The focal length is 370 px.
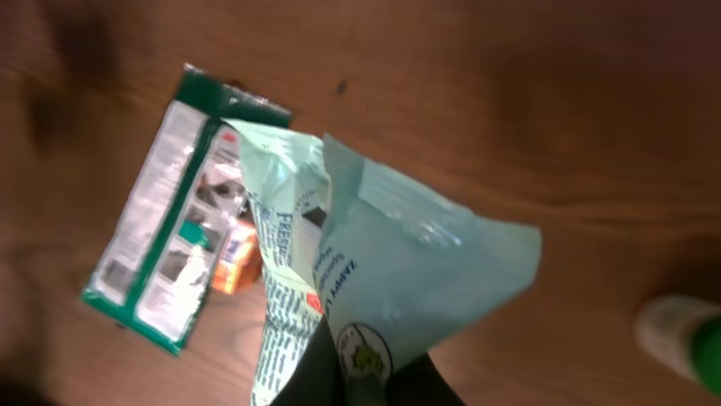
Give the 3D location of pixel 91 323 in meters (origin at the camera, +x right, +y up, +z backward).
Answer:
(-0.322, -0.148, -0.439)

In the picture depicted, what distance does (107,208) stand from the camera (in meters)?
0.44

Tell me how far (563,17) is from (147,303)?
54.5 centimetres

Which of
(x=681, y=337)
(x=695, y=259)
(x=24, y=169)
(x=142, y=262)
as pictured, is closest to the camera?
(x=681, y=337)

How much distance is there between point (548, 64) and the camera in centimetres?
37.0

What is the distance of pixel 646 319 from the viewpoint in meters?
0.34

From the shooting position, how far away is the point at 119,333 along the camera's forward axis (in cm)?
43.3

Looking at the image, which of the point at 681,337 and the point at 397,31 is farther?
the point at 397,31

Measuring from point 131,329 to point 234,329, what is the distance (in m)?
0.13

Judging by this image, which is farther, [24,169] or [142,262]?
[24,169]

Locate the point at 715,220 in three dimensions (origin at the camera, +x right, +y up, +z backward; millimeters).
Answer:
(341, -18, -345)

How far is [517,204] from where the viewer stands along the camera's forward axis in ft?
1.22

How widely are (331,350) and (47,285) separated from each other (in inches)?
21.34

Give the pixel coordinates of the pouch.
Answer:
(417,259)

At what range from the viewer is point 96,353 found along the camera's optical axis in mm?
437

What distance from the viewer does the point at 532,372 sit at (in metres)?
0.37

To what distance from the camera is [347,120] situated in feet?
1.31

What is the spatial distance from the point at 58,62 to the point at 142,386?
16.21 inches
